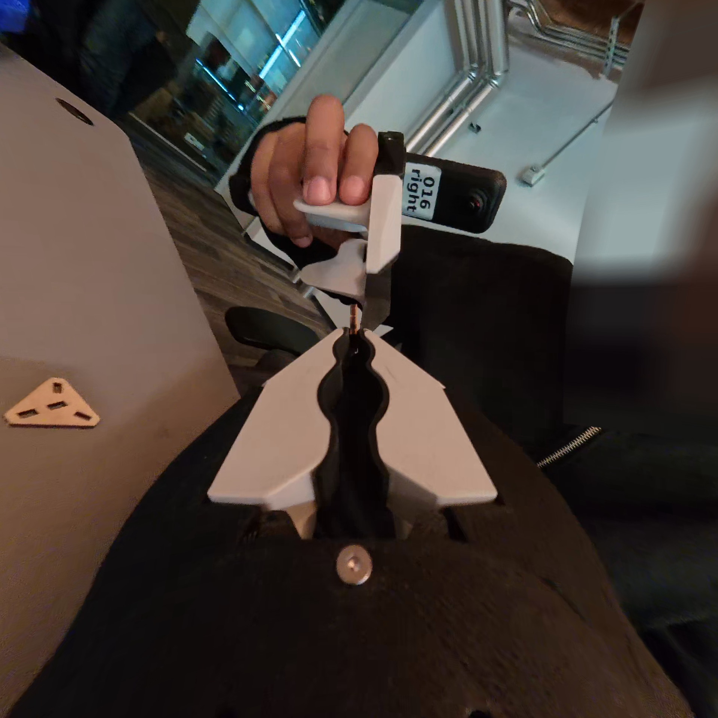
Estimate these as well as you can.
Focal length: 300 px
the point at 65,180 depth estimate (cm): 25.7
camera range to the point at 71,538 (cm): 10.9
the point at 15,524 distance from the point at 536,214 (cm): 294.4
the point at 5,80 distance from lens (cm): 29.5
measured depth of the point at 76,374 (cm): 15.1
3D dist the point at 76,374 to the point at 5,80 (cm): 37.5
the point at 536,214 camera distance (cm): 234.3
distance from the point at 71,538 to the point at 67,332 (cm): 11.0
